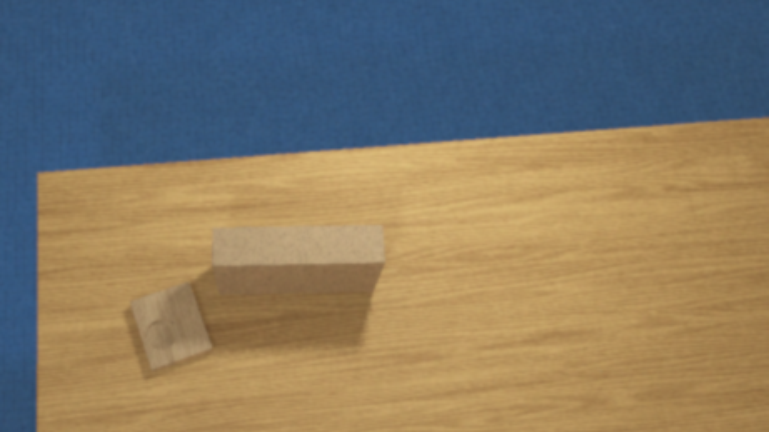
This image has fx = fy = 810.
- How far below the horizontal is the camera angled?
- Approx. 67 deg.
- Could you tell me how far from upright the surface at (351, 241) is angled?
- Approx. 90 deg.
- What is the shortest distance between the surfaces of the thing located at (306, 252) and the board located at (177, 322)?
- Approx. 0.033 metres.
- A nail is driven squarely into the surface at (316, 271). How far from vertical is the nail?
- Approx. 89 deg.
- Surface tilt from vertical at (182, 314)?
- Approx. 89 deg.
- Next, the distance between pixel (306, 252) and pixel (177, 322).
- Approx. 0.219 metres.
